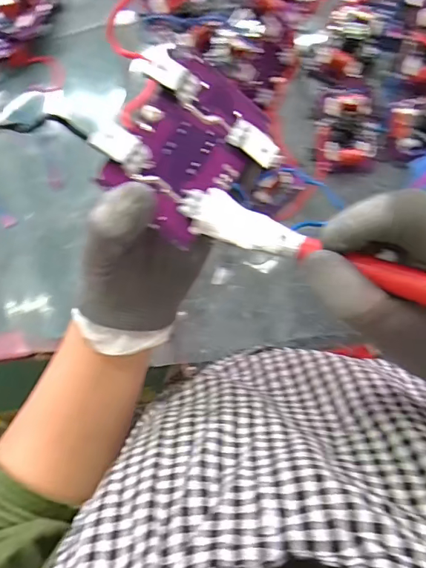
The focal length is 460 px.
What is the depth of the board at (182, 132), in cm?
25.9
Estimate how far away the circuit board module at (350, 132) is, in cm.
52.4
